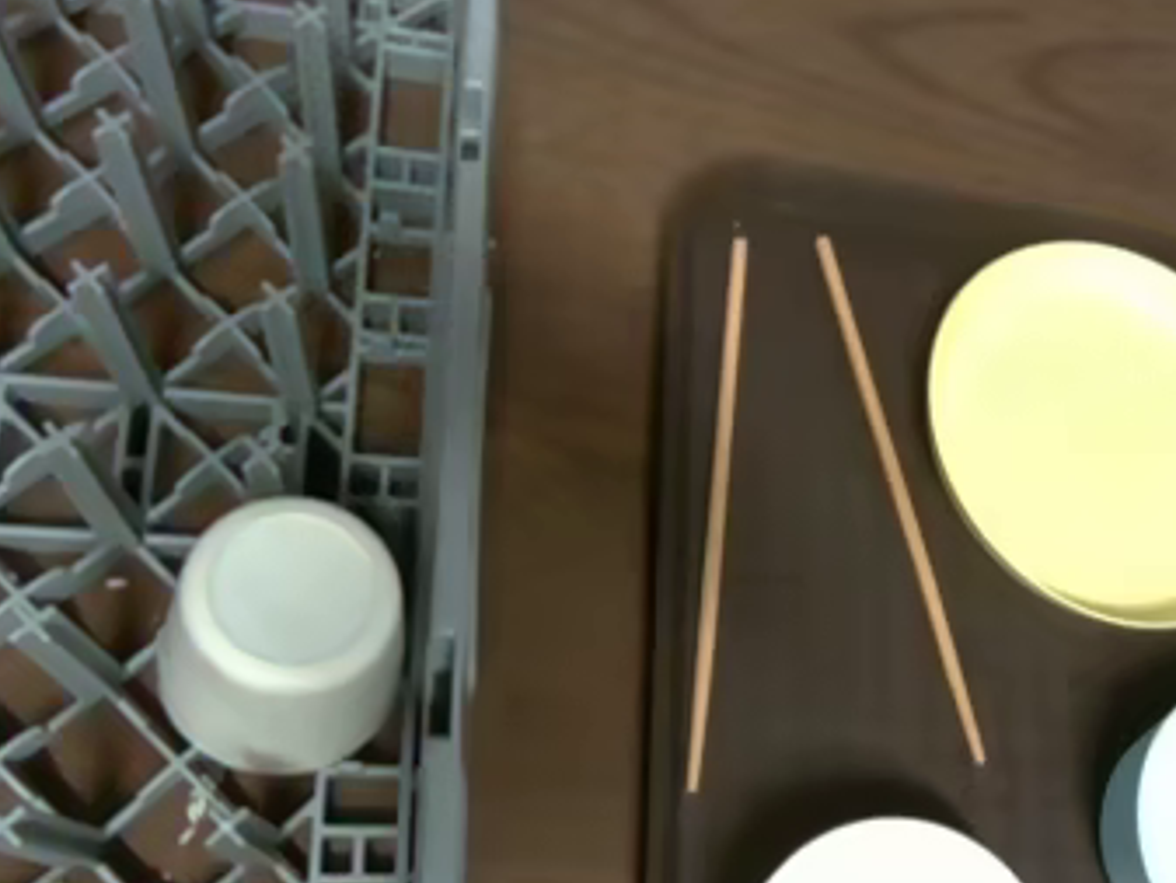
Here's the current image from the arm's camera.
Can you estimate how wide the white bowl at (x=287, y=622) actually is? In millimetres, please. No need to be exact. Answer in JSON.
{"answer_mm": 64}
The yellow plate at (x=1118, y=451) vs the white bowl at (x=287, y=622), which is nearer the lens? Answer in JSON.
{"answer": "white bowl"}
